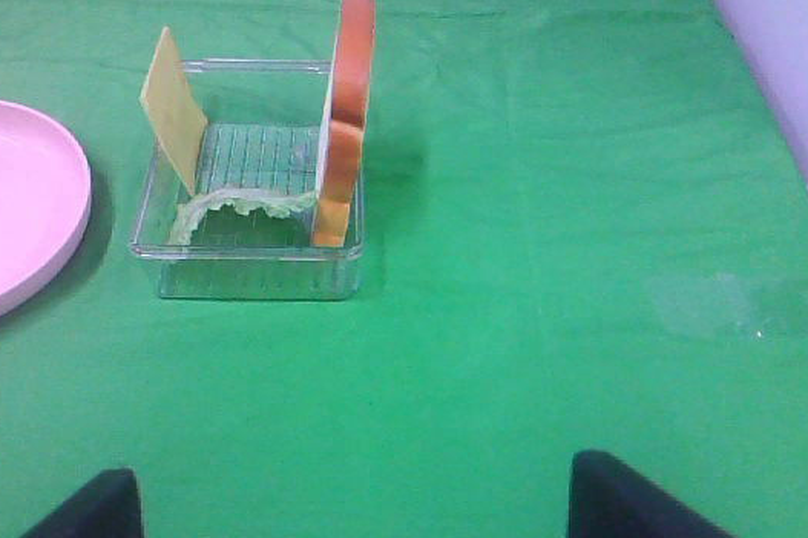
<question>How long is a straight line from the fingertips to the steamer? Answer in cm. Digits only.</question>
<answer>Not visible</answer>
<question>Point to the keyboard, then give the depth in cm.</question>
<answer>No keyboard visible</answer>
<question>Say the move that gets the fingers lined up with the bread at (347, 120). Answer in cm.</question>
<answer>right by 0.8, up by 2.2</answer>
